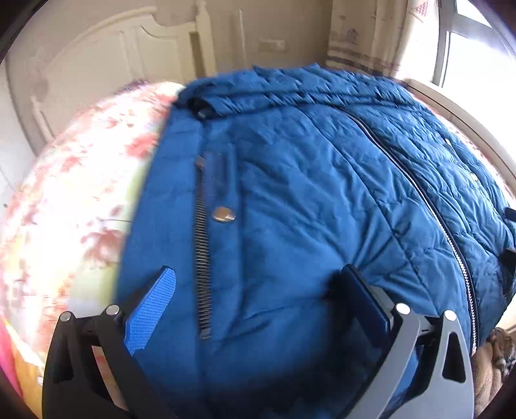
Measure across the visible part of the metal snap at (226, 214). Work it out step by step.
Physical size ≈ 1.7 cm
Endpoints: (212, 213), (235, 216)
Apparent size = √((235 - 212)² + (216 - 213)²) = 23 px
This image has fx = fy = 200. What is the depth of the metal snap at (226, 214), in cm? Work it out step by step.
Depth = focal length × physical size / apparent size = 200 × 1.7 / 23 = 14.8 cm
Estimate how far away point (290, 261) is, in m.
0.11
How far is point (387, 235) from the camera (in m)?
0.11
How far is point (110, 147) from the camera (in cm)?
23.5
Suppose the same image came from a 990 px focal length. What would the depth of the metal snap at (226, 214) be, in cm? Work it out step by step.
Depth = focal length × physical size / apparent size = 990 × 1.7 / 23 = 73.2 cm
